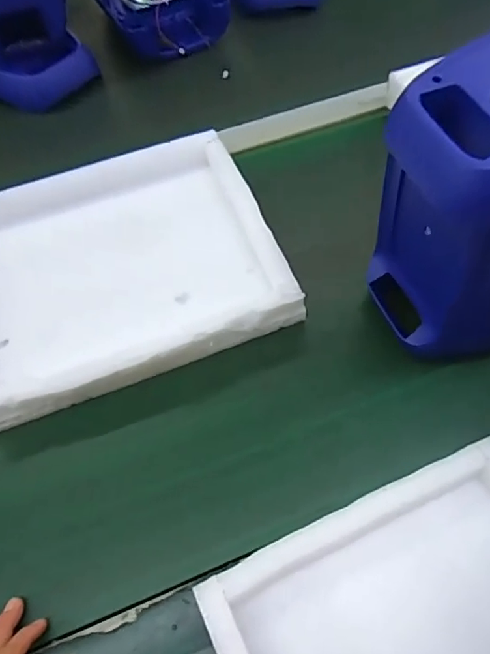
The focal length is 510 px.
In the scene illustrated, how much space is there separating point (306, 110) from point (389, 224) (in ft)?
1.076

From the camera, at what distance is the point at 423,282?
503 millimetres

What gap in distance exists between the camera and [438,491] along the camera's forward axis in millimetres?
413

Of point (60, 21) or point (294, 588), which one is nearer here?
point (294, 588)

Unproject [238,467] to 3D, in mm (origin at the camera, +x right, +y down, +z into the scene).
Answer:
(-6, 141, 501)

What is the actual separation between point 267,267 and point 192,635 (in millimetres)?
369

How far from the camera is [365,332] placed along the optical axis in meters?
0.581

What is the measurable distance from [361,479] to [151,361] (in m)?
0.240

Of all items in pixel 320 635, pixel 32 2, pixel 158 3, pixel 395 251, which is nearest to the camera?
pixel 320 635

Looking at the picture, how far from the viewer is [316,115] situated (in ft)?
2.557

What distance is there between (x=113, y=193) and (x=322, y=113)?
1.050 ft

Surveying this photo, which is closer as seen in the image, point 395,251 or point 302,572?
point 302,572

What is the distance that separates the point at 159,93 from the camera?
0.960 m

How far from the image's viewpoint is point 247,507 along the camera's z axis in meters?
0.480

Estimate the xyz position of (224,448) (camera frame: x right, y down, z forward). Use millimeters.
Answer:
(-20, 124, 511)

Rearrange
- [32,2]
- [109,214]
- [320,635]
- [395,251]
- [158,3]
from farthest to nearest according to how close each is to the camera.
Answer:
[158,3] > [32,2] > [109,214] > [395,251] > [320,635]

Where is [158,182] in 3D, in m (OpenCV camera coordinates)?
(-0.109, -0.180, 0.704)

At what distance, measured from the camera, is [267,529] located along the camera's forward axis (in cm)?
46.9

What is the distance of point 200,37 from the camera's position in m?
0.896

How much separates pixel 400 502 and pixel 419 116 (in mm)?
301

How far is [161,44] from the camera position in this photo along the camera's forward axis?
898 mm

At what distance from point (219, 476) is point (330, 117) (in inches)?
21.43

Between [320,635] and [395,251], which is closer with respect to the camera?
[320,635]
